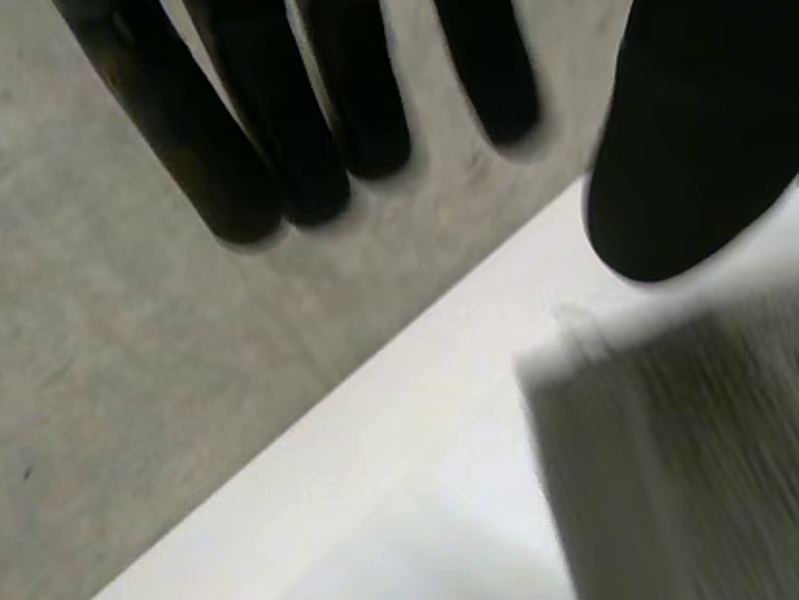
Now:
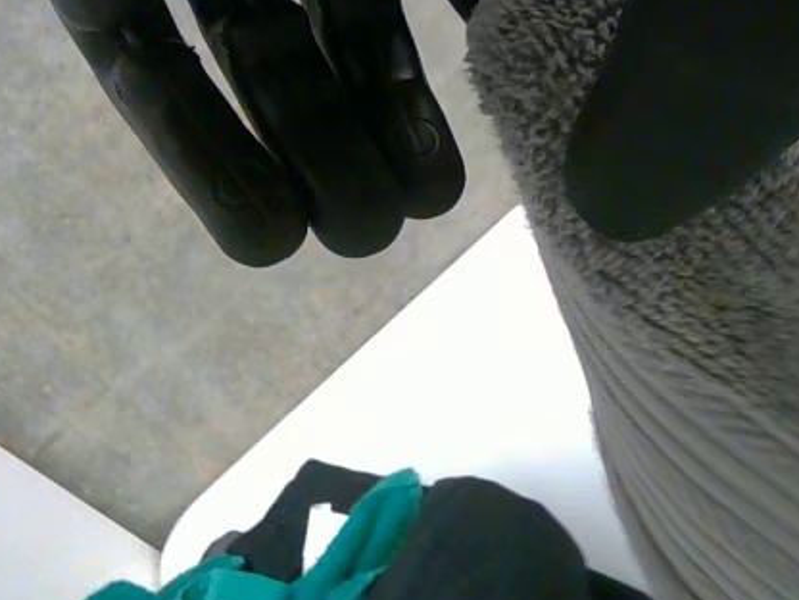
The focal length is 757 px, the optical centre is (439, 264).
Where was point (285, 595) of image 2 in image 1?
out of view
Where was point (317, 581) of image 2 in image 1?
out of view
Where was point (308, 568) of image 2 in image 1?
out of view
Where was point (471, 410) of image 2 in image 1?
out of view
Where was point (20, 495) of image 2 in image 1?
out of view
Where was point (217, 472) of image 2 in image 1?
out of view
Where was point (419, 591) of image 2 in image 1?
out of view
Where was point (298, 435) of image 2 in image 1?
out of view
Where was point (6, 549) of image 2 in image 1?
out of view
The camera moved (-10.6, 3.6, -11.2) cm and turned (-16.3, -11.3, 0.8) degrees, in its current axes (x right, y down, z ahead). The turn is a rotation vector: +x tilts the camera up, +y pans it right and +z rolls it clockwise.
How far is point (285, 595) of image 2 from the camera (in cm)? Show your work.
Match in image 1: out of view, so can't triangulate
Depth by eye ≈ 41.9 cm
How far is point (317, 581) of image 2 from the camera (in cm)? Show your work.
Match in image 1: out of view, so can't triangulate
Depth by eye ≈ 42.5 cm
